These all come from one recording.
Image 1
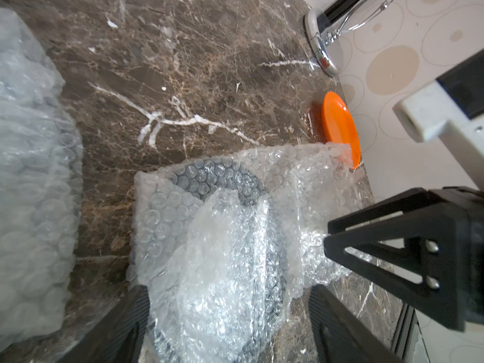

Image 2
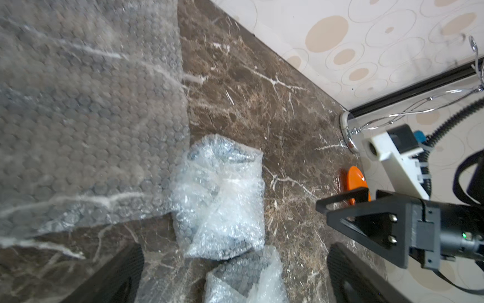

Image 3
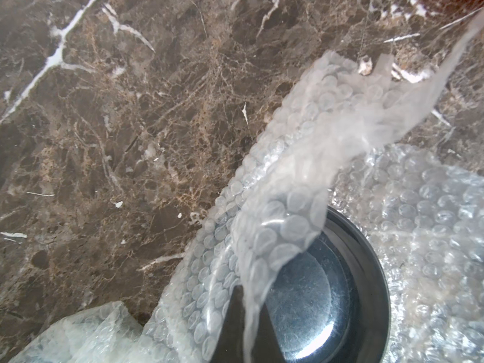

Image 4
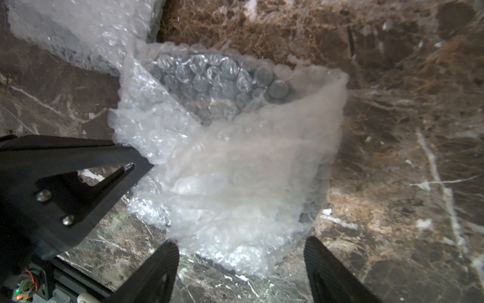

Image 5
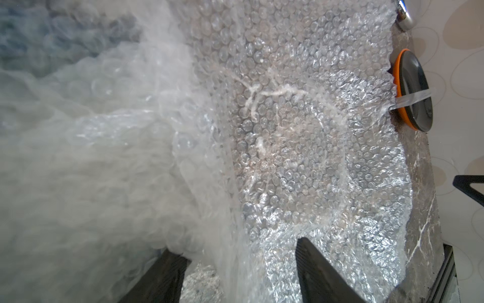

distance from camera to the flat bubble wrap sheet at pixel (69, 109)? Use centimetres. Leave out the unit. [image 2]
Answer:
18.1
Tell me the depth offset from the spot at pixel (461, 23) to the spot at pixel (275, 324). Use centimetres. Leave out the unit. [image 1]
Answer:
-27.8
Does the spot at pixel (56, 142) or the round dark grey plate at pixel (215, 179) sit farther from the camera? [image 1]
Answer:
round dark grey plate at pixel (215, 179)
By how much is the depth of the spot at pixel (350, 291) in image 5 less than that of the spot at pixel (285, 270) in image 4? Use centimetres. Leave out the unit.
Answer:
9.5
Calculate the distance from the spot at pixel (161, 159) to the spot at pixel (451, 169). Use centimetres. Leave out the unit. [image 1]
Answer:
62.4
